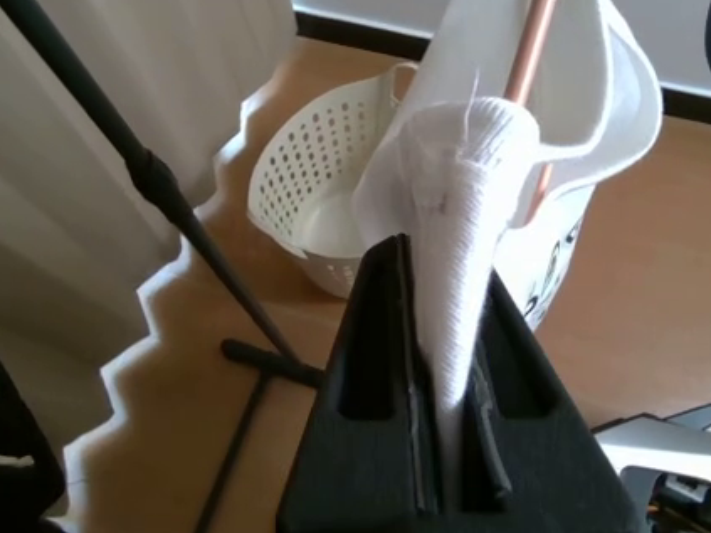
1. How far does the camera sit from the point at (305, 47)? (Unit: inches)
59.3in
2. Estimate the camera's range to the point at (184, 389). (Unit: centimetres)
119.6cm
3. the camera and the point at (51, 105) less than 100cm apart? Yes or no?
yes
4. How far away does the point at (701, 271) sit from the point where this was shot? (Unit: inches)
45.7in
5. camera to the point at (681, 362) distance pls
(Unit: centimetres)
108.7cm
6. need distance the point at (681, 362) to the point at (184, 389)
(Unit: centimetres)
105.8cm
